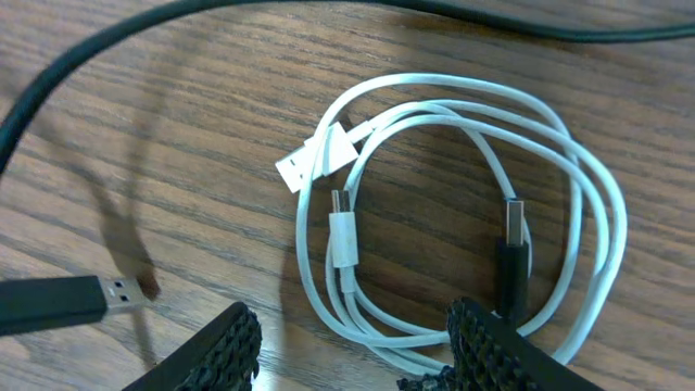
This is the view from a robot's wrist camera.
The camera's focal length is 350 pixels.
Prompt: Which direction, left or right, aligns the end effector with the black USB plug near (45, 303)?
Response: left

